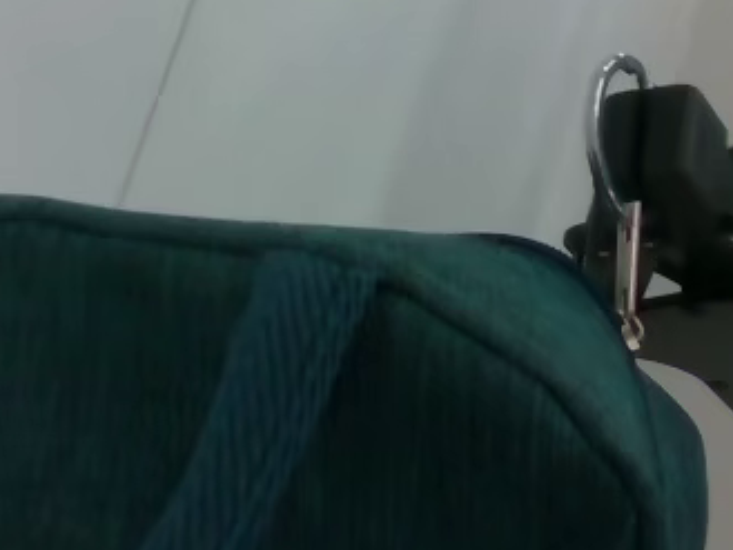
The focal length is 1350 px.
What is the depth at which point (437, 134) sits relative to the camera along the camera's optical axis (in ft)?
3.30

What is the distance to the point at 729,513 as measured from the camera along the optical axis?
58.45 inches

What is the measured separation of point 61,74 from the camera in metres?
0.60

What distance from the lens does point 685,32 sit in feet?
5.05

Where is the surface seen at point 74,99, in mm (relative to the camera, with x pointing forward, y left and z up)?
(616, 135, 81)

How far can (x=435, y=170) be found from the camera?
3.369 ft

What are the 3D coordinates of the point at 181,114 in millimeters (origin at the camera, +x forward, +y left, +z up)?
(699, 96, 84)

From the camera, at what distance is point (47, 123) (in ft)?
1.98

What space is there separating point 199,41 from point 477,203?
48.4cm

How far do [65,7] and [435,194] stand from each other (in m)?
0.50

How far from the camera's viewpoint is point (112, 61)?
24.79 inches

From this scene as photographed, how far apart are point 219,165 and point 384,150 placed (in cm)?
20.7

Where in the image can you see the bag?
[112, 493]

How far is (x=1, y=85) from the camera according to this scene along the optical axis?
0.57 meters
